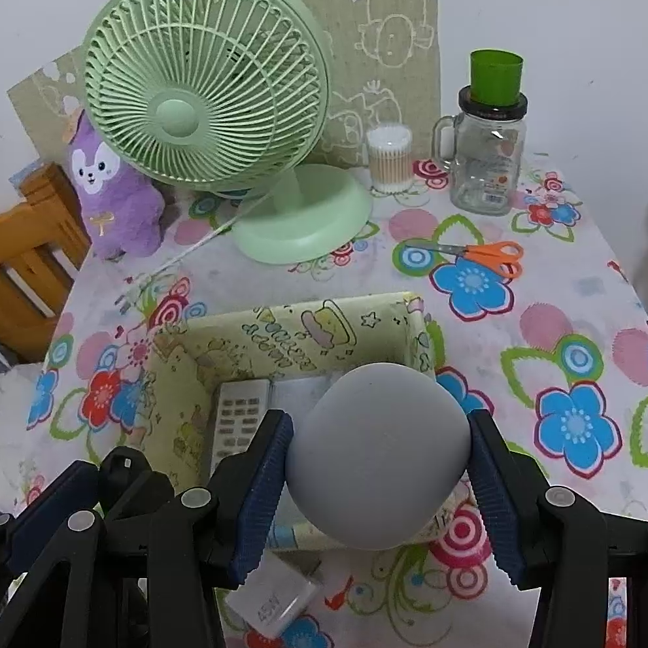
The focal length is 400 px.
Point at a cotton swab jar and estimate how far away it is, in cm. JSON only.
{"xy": [389, 142], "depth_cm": 43.6}
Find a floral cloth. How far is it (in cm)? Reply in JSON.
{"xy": [556, 349], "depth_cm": 34.2}
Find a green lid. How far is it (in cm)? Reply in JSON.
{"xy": [495, 68], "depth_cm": 31.1}
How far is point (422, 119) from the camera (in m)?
0.49
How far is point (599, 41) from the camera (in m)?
0.39
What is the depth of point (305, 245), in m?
0.43
